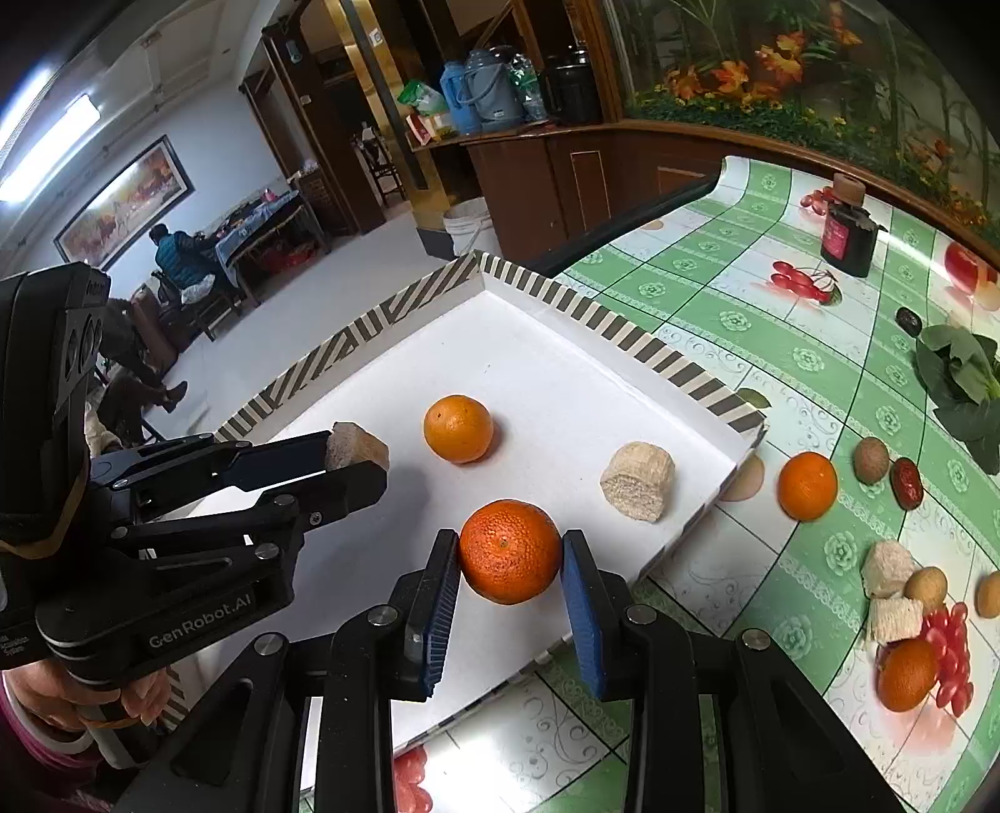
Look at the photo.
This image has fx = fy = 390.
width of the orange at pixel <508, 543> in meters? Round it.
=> 0.03 m.
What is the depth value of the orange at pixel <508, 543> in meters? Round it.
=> 0.11 m.
